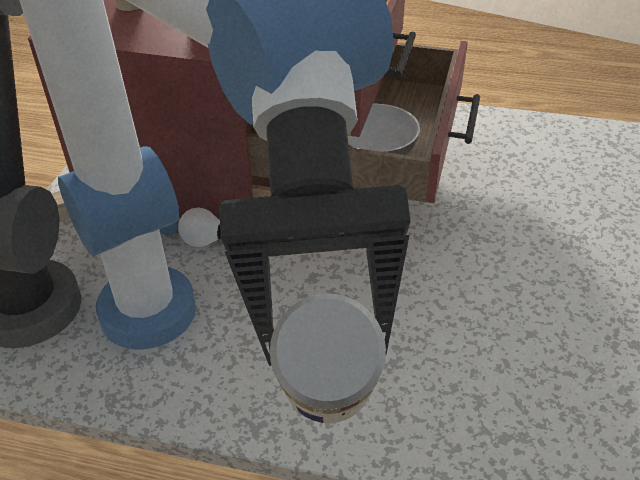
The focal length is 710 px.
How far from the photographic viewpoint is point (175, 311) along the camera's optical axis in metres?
0.919

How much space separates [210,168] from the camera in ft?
3.367

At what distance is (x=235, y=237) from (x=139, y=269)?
424 millimetres

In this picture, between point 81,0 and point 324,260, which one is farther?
point 324,260

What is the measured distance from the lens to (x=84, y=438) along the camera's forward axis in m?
1.628

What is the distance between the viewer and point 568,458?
794mm

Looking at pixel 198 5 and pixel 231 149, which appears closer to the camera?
pixel 198 5

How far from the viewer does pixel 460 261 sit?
3.384 ft

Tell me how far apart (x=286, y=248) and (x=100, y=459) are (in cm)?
130.5

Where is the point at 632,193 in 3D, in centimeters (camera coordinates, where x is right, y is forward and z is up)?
(50.7, 114.4, 7.5)

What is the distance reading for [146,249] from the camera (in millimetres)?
847

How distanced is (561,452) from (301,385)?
0.522 m

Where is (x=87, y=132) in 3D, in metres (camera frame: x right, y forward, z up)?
(-0.240, 0.729, 0.111)

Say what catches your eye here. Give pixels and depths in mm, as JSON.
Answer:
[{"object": "bulb", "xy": [199, 227], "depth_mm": 1022}]

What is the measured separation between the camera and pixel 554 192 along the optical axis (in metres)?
1.148

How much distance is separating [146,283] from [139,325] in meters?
0.063

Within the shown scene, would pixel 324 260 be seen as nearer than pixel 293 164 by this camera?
No

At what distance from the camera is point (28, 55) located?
9.892ft
